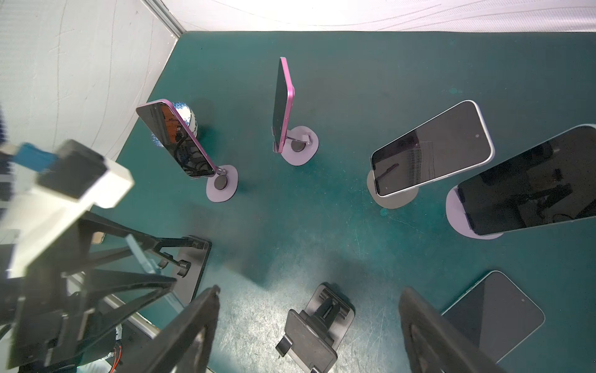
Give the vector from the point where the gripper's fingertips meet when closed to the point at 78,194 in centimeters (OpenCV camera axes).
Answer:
(-16.7, -4.2, 5.7)

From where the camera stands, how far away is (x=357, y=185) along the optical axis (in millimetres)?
400

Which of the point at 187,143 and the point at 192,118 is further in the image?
the point at 192,118

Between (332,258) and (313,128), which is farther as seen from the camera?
(313,128)

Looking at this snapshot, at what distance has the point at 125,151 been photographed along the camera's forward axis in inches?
24.58

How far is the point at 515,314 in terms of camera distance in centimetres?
28.2

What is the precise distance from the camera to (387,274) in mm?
341

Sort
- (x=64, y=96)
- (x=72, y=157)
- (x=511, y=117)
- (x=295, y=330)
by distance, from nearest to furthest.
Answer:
(x=72, y=157)
(x=295, y=330)
(x=511, y=117)
(x=64, y=96)

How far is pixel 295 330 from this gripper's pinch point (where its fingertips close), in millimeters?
202

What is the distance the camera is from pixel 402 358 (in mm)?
304

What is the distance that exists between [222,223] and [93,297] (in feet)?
0.955

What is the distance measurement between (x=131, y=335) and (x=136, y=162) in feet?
1.328

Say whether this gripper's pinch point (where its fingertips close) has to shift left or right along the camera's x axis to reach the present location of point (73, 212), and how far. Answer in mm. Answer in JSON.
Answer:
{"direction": "left", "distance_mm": 173}

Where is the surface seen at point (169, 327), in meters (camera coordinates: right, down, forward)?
(-0.047, 0.047, 0.072)

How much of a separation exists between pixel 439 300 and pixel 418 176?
183mm

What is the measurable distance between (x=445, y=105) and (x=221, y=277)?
0.537 metres

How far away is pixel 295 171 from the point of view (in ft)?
1.462

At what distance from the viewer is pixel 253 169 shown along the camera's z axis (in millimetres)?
477

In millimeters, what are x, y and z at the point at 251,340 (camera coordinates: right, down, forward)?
(-94, 261, 368)

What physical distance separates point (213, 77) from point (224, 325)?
1.938ft

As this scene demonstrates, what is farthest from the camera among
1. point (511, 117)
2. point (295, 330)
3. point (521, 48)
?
point (521, 48)

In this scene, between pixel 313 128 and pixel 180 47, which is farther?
pixel 180 47

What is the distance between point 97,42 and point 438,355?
84.5 centimetres

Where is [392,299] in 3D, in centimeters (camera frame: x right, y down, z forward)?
(13.7, 17.2, 33.0)

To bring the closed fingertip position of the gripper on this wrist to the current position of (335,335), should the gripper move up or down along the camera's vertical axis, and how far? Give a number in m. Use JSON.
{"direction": "down", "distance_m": 0.175}

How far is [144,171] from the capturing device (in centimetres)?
57.4

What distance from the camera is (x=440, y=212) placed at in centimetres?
34.8
